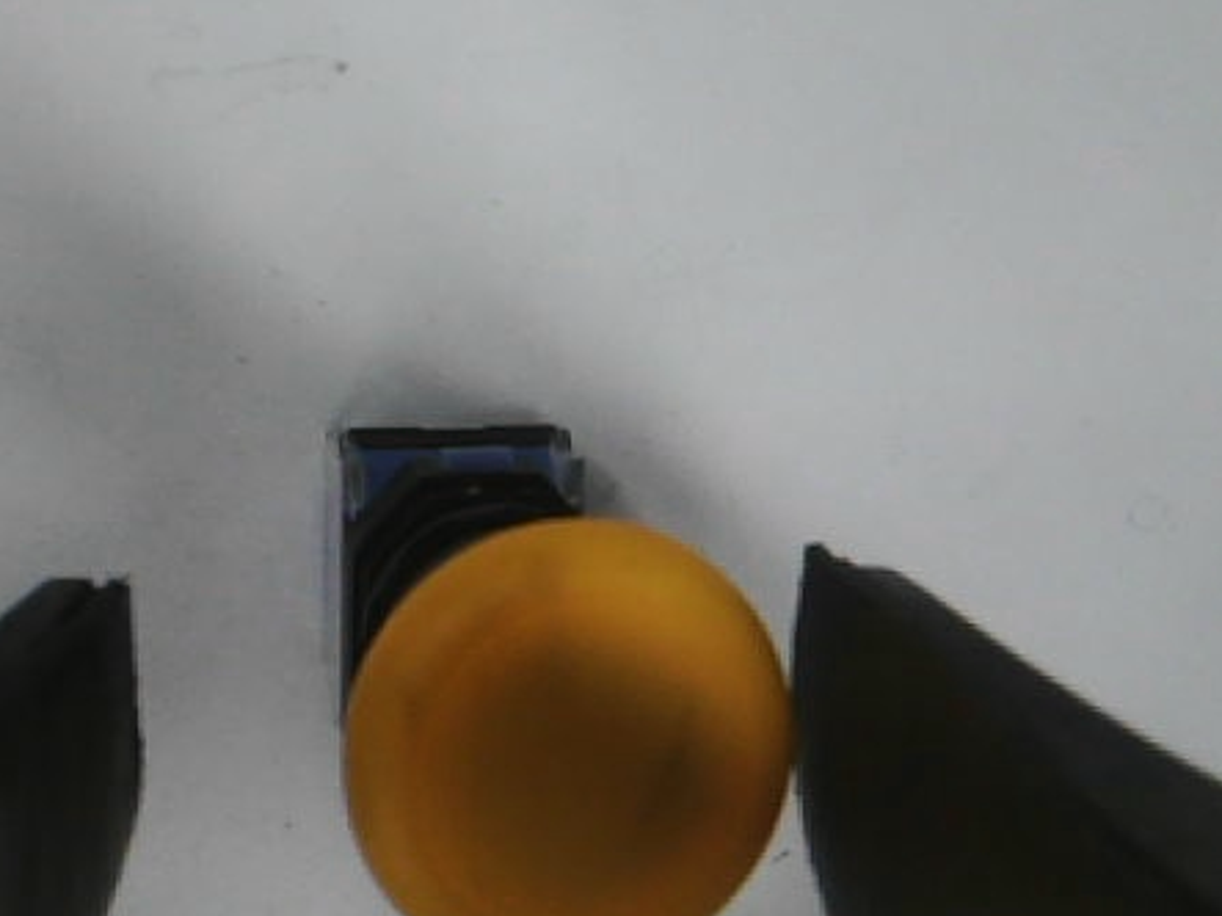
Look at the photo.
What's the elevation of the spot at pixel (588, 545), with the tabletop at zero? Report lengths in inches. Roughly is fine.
It's 3 in up.
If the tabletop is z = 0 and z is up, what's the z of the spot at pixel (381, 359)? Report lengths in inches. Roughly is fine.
It's 0 in up.
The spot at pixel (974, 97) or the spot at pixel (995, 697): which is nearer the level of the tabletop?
It's the spot at pixel (974, 97).
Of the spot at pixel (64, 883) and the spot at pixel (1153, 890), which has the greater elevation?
The spot at pixel (1153, 890) is higher.
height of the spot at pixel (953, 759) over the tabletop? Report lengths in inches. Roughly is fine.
Its height is 4 in.
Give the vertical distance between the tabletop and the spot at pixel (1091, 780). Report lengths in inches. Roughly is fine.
It's 4 in up.
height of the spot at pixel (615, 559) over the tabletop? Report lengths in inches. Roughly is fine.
Its height is 3 in.
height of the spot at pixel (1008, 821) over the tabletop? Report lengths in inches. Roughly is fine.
It's 4 in up.
